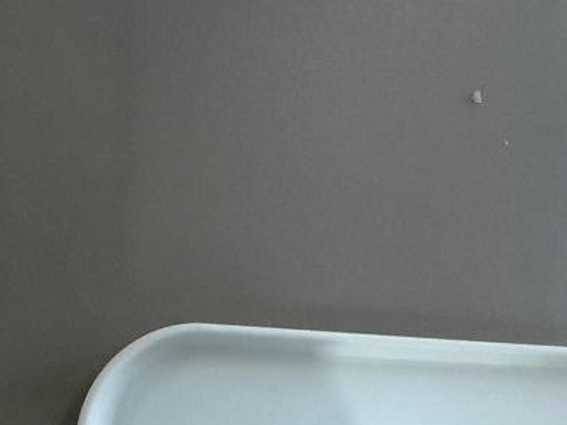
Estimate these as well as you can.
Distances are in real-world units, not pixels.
I'm wondering how far pixel (558, 125) is from pixel (387, 330). Round it. Don't use digits.
ten centimetres
I'm wondering how far pixel (358, 239) is from pixel (519, 232). Round it. Don't use digits.
six centimetres
I'm wondering how far pixel (547, 286) is from pixel (321, 191). Round it. Don't use digits.
nine centimetres
